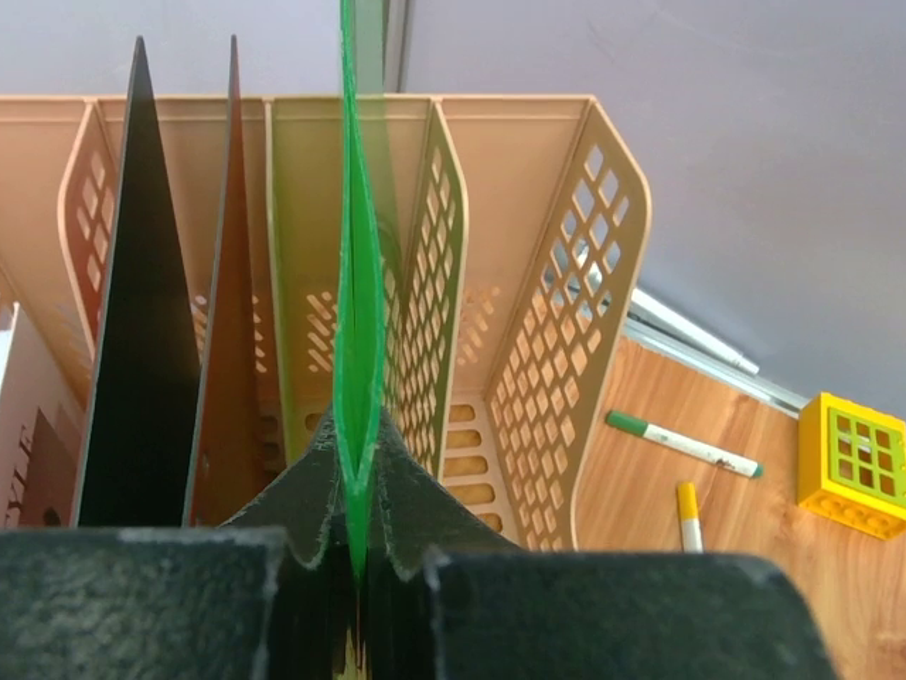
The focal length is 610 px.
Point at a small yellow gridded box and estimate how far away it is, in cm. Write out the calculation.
Pixel: (852, 442)
Opposite edges: (857, 404), (857, 529)
Span in the image = 529 − 404 = 125 px
Physical span ≈ 10.0 cm
Distance = focal length × physical span / span in the image = 610 × 10.0 / 125 = 48.8 cm
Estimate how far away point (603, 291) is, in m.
0.298
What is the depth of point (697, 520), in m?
0.451
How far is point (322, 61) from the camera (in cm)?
54.7
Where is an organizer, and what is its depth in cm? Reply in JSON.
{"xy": [515, 216], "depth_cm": 34.5}
